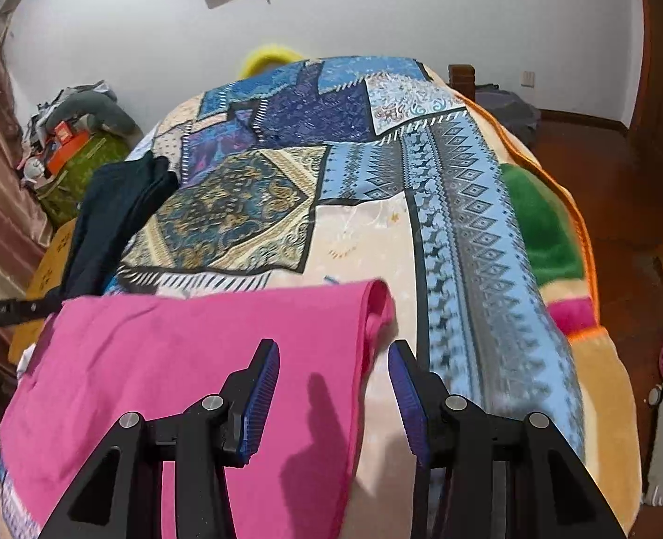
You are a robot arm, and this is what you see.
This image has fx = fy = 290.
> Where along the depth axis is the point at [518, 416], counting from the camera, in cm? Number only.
10.4
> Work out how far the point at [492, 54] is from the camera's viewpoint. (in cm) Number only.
92.7
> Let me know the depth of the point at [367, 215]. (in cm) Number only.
25.3
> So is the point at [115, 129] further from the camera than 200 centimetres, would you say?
no
